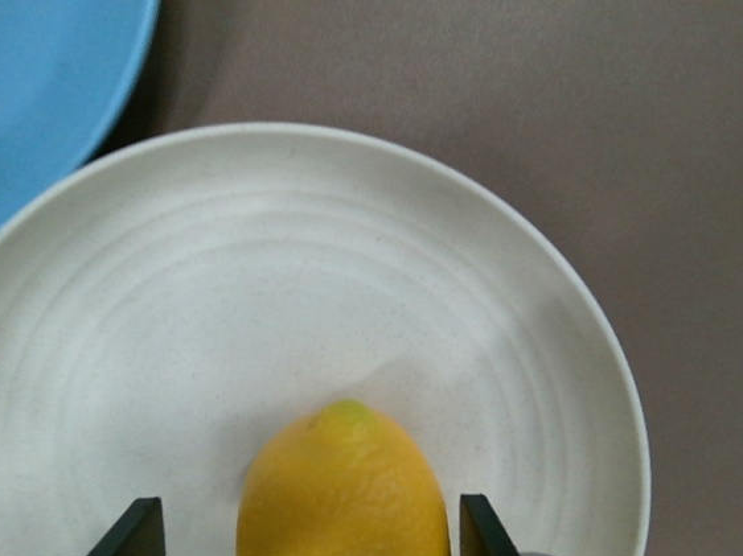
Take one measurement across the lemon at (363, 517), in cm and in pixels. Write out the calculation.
Real size ≈ 5.5 cm
Edges: (238, 517), (446, 517)
Size in pixels = 446 - 238 = 208 px
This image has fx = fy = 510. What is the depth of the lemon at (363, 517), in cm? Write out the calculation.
Depth = focal length × real size / size in pixels = 510 × 5.5 / 208 = 13.5 cm
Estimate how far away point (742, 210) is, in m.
0.163
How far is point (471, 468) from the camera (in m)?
0.170
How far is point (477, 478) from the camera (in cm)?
17.1
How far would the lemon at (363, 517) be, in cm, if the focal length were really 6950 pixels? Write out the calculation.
Depth = focal length × real size / size in pixels = 6950 × 5.5 / 208 = 183.8 cm
